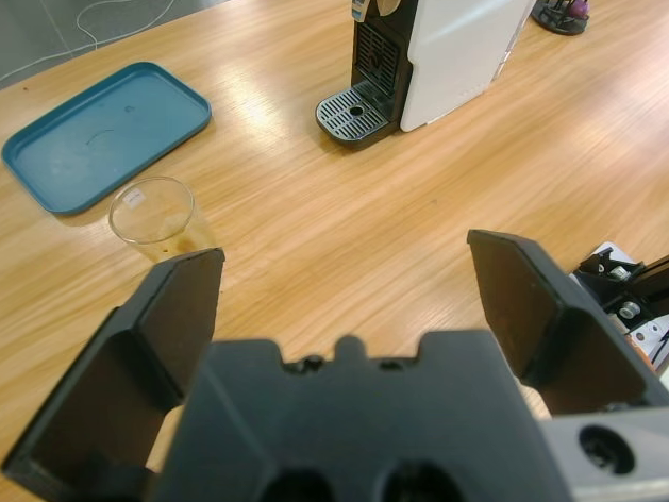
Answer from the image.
[request] How far off is the point at (53, 104) from whoever took this picture (cm)?
[reply] 45.9cm
[request] How far off is the point at (434, 279) from whoever took this picture (cm)?
[reply] 35.4cm
[request] How far off is the point at (487, 26) from whoever took this picture (cm)?
[reply] 37.3cm
[request] How far off is the point at (80, 274) from whoever took this picture (cm)?
[reply] 34.6cm
